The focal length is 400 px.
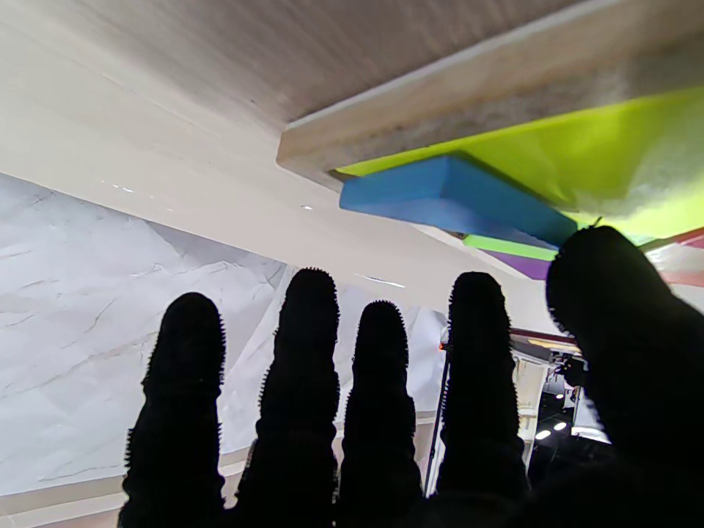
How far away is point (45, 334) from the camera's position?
37.1cm

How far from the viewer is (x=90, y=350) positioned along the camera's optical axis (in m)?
0.402

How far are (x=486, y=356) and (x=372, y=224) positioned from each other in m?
0.121

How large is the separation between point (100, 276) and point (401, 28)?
420mm

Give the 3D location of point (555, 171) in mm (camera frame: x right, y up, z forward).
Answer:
(41, 18, 79)

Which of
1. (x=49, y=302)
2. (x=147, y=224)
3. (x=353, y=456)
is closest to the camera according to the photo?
(x=353, y=456)

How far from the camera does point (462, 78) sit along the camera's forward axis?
0.072 metres

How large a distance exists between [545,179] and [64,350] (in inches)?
17.43

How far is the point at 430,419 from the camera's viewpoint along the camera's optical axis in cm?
104.4

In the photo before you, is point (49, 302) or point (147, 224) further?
point (147, 224)

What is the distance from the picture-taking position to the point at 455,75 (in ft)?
0.240

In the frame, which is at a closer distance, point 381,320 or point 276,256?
point 381,320

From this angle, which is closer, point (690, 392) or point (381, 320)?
point (690, 392)

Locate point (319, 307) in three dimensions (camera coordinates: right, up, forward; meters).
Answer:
(-0.009, -0.013, 0.115)

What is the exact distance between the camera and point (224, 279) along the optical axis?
51.7 centimetres

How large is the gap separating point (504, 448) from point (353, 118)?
0.092 metres

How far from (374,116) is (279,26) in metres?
0.025

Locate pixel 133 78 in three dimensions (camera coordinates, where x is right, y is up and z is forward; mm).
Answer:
(-59, 50, 111)

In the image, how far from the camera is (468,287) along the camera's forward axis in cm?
11.5

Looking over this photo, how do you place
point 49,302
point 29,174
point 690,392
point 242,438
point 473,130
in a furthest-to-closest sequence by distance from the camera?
point 242,438, point 49,302, point 29,174, point 473,130, point 690,392

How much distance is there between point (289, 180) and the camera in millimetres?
172

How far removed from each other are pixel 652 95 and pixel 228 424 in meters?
0.582

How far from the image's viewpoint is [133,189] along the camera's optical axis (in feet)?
0.824
